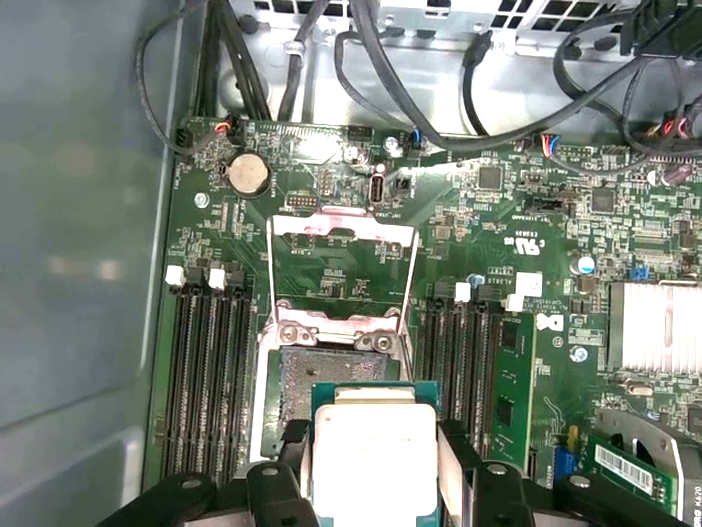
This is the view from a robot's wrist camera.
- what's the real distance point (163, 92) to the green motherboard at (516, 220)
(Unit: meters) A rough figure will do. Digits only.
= 0.19
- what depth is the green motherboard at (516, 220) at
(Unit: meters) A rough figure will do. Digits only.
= 0.22
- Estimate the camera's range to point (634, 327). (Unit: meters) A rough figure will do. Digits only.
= 0.20
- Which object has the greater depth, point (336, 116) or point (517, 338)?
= point (336, 116)
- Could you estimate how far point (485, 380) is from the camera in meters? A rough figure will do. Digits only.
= 0.21
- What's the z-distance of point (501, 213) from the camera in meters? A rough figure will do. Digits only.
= 0.22
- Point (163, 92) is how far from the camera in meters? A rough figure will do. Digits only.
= 0.21
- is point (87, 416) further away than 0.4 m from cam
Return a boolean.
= false
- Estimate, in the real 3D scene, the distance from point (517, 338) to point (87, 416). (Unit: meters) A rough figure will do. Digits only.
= 0.18
